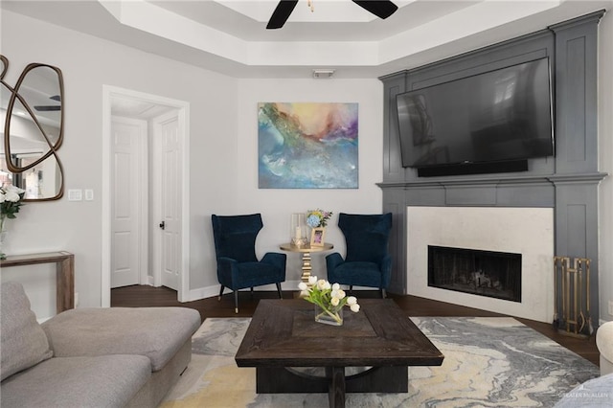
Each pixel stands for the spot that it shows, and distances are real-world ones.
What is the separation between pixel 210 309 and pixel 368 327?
2.31 metres

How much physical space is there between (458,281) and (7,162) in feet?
15.5

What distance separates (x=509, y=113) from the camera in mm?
3592

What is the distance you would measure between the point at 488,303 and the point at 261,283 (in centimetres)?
256

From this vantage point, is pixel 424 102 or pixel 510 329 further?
pixel 424 102

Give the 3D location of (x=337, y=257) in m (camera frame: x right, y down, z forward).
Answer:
(0.38, 0.65, 4.28)

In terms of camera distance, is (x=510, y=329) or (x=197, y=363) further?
(x=510, y=329)

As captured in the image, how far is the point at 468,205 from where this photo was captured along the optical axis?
403 centimetres

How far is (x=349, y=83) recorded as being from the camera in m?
4.72

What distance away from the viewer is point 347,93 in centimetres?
472

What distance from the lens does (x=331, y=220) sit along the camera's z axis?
4734mm

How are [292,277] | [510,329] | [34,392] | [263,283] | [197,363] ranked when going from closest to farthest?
[34,392]
[197,363]
[510,329]
[263,283]
[292,277]

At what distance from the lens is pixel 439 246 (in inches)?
169

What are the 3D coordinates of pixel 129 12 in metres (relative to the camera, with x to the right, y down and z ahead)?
(-1.68, -1.82, 3.32)

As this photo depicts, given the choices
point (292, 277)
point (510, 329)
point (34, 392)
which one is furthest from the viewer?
point (292, 277)

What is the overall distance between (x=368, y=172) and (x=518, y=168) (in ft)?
5.77

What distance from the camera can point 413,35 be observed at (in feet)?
13.0

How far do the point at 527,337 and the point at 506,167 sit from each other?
1716mm

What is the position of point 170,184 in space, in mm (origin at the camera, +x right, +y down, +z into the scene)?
(-1875, -270, 4785)

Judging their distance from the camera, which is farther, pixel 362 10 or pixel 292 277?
pixel 292 277

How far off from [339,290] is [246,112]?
10.9ft

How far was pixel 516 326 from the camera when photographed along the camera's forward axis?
11.0ft

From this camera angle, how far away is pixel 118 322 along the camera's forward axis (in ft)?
6.85
